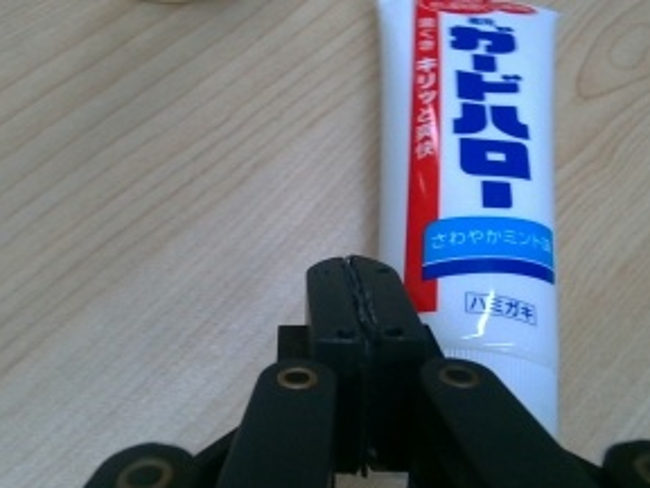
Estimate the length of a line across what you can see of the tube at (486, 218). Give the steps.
True size ≈ 4.3 cm
Edges: (380, 218), (551, 218)
Size in pixels = 551 − 380 = 171 px
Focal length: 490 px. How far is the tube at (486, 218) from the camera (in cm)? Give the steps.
Distance = focal length × true size ÷ size in pixels = 490 × 4.3 ÷ 171 = 12.3 cm
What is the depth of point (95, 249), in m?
0.138
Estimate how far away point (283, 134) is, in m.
0.152
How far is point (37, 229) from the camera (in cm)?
13.9
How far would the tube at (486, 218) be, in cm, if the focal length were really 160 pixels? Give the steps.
Distance = focal length × true size ÷ size in pixels = 160 × 4.3 ÷ 171 = 4.0 cm
